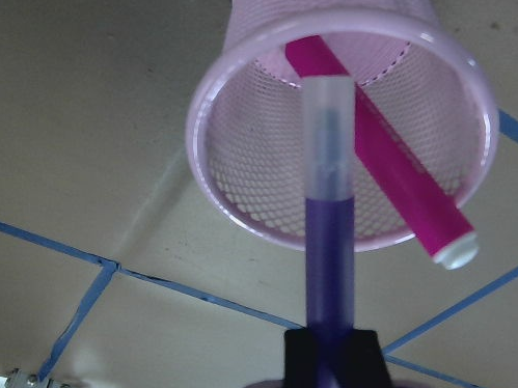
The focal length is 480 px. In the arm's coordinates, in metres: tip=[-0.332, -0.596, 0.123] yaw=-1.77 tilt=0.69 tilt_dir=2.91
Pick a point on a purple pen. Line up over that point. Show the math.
Purple pen: at (329, 274)
Spot straight below the gripper: (335, 355)
Offset right in the image ≈ -0.002 m
Offset up in the image ≈ 0.032 m
Image right, in the arm's axes = (cos(yaw), sin(yaw)) = (cos(-1.77), sin(-1.77)) = (-0.198, -0.980)
Image up, in the arm's axes = (-sin(yaw), cos(yaw)) = (0.980, -0.198)
Move = offset right * image right + offset up * image up = -0.002 * (-0.198, -0.980) + 0.032 * (0.980, -0.198) = (0.032, -0.004) m
New position = tip + move = (-0.332, -0.596) + (0.032, -0.004) = (-0.300, -0.600) m
Distance to move = sqrt(0.032^2 + (-0.004)^2) = 0.032 m
Lined up already (within 0.02 m)? 0.032 >= 0.02, so no
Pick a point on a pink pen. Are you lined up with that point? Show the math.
Pink pen: at (389, 169)
Spot straight below the gripper: (335, 355)
Offset right in the image ≈ 0.017 m
Offset up in the image ≈ 0.049 m
Image right, in the arm's axes = (cos(yaw), sin(yaw)) = (cos(-1.77), sin(-1.77)) = (-0.198, -0.980)
Image up, in the arm's axes = (-sin(yaw), cos(yaw)) = (0.980, -0.198)
Move = offset right * image right + offset up * image up = 0.017 * (-0.198, -0.980) + 0.049 * (0.980, -0.198) = (0.045, -0.026) m
New position = tip + move = (-0.332, -0.596) + (0.045, -0.026) = (-0.287, -0.622) m
Distance to move = sqrt(0.045^2 + (-0.026)^2) = 0.052 m
Lined up (within 0.02 m)? 0.052 >= 0.02, so no
